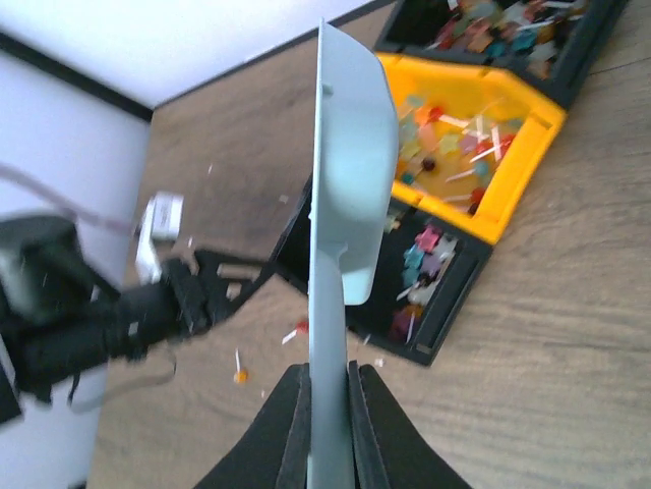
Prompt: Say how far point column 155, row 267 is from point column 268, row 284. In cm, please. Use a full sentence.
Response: The distance of point column 155, row 267 from point column 268, row 284 is about 18.8 cm.

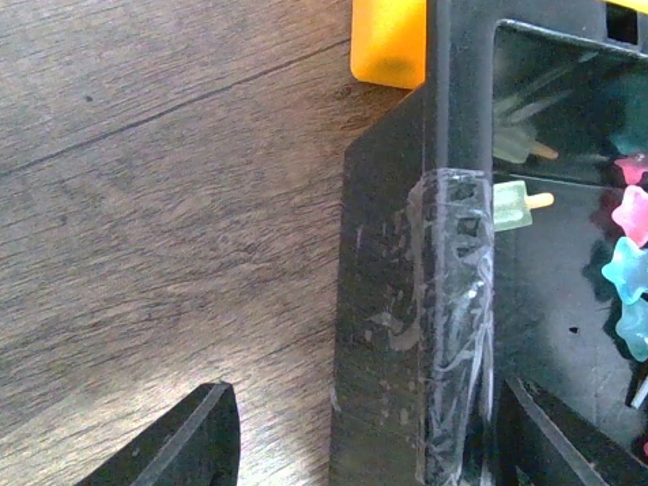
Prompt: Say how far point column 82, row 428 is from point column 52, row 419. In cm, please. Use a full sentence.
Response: The distance of point column 82, row 428 from point column 52, row 419 is about 0.7 cm.

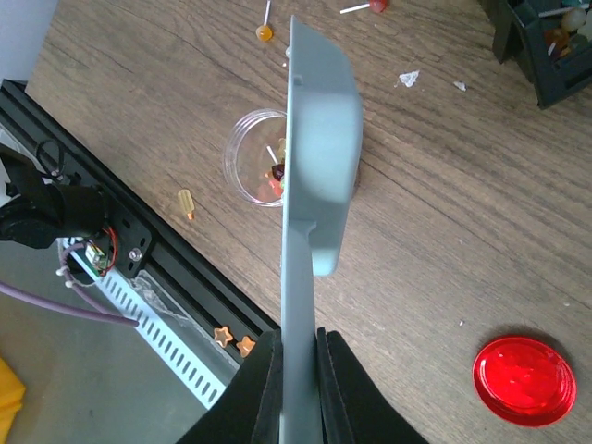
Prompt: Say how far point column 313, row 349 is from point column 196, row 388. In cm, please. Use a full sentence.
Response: The distance of point column 313, row 349 from point column 196, row 388 is about 37.2 cm.

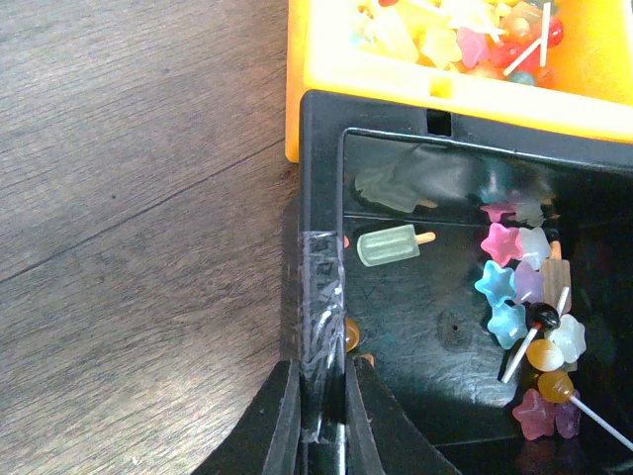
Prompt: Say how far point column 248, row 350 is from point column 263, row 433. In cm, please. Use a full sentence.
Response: The distance of point column 248, row 350 from point column 263, row 433 is about 9.5 cm.

